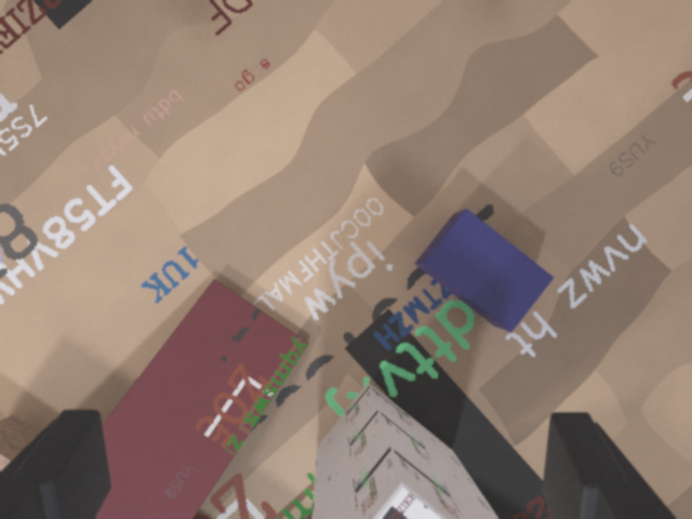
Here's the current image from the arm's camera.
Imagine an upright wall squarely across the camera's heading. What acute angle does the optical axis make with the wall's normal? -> 88 deg.
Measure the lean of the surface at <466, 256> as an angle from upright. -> 90 deg.
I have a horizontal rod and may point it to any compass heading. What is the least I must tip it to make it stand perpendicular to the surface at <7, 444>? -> 0 deg.
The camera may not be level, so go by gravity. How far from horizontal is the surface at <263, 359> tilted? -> 20 deg.
